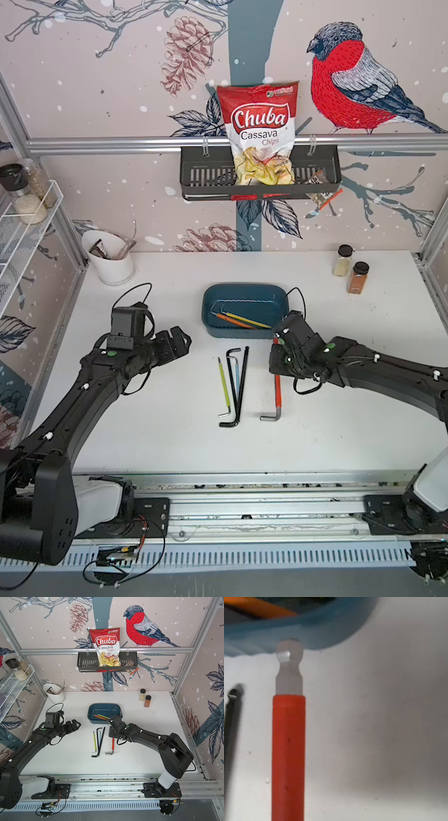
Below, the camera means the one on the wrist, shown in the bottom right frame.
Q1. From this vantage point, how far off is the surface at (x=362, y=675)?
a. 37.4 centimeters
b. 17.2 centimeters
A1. b. 17.2 centimeters

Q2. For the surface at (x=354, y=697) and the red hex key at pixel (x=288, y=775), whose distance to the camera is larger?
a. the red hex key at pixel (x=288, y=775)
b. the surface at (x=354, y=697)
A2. b. the surface at (x=354, y=697)

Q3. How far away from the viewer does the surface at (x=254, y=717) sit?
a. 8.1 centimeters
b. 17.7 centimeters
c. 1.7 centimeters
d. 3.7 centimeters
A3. b. 17.7 centimeters

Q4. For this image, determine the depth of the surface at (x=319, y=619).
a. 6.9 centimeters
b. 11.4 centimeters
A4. b. 11.4 centimeters

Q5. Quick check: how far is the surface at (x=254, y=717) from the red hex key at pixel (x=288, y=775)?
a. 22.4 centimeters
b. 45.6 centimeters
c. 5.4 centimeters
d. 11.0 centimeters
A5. d. 11.0 centimeters

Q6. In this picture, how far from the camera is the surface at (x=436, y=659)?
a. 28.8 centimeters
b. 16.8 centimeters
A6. b. 16.8 centimeters

